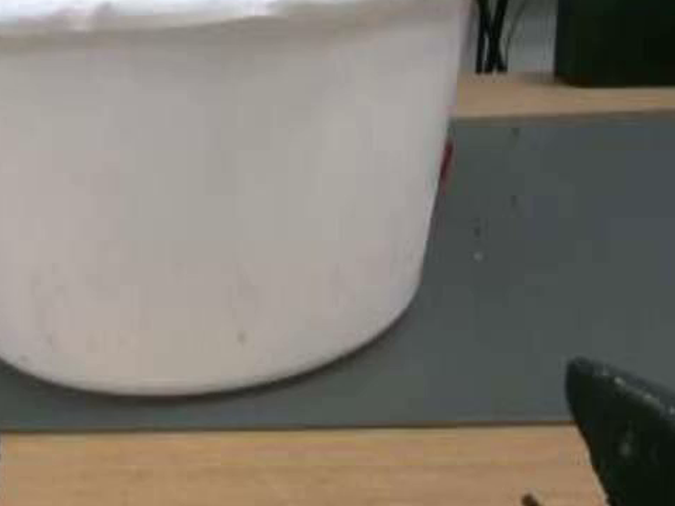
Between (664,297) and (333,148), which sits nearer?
(333,148)

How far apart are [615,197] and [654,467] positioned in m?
0.313

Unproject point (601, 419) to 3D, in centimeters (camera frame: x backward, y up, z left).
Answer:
(-11.4, -2.0, -4.1)

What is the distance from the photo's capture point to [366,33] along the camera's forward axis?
0.609 feet

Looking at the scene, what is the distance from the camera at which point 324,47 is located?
0.179 metres

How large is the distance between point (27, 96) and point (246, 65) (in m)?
0.057

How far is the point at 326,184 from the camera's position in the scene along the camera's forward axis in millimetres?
196

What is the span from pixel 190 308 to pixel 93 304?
0.093 ft

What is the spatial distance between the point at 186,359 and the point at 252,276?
0.028 m

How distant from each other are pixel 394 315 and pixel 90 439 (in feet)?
0.361

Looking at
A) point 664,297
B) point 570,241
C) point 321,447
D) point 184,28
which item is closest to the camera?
point 184,28

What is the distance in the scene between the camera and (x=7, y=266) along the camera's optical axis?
19.4 centimetres

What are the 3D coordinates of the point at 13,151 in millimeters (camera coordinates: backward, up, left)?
(-177, 21, 87)

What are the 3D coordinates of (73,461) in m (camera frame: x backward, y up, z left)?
(-0.182, -0.044, 0.074)

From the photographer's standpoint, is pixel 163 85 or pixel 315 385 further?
pixel 315 385

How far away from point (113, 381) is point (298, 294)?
0.060 metres

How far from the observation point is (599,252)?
12.70 inches

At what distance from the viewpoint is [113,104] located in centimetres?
16.8

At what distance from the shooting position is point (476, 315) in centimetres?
26.4

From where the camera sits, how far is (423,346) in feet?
0.791

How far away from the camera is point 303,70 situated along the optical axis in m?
0.178

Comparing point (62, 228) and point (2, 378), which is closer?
point (62, 228)

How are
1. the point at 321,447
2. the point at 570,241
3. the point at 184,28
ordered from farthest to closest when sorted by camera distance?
the point at 570,241
the point at 321,447
the point at 184,28
